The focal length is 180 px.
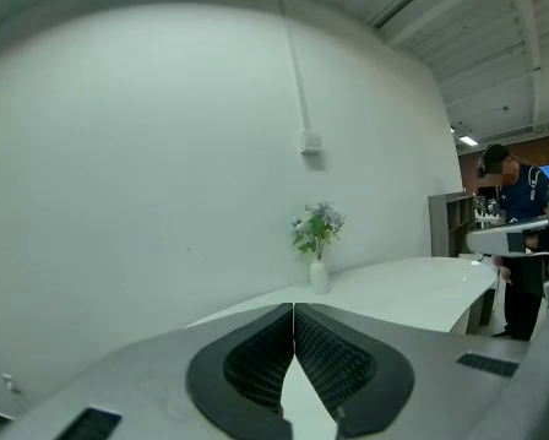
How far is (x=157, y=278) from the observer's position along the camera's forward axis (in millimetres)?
555

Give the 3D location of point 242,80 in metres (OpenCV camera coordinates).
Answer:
(-0.143, -0.578, 0.653)

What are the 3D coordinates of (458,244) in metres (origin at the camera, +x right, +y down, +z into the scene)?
(1.547, 0.223, 1.139)

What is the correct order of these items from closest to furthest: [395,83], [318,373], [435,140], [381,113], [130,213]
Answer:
[318,373], [130,213], [381,113], [395,83], [435,140]

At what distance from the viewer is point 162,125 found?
0.561 meters

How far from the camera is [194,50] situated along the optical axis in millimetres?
582

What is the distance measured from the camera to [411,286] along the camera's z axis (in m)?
0.504

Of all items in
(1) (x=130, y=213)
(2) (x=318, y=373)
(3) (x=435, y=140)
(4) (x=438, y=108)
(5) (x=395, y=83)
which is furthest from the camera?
(4) (x=438, y=108)

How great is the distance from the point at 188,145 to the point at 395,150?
1117 mm

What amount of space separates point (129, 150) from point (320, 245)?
739 mm

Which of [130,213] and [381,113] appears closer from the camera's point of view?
[130,213]

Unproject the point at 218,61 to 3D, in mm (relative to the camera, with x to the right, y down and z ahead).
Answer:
(-245, -659, 618)

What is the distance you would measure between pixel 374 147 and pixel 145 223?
110.9 centimetres

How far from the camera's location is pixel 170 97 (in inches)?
22.26

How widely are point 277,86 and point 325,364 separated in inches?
35.86

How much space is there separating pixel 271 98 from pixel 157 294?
34.02 inches

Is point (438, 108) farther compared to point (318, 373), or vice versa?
point (438, 108)

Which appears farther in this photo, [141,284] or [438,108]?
[438,108]

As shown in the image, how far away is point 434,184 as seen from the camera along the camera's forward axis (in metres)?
1.131

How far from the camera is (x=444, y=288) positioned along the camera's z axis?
42.2 cm

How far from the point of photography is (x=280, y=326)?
92mm

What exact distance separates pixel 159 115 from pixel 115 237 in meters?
0.442

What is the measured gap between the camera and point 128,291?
0.519 m
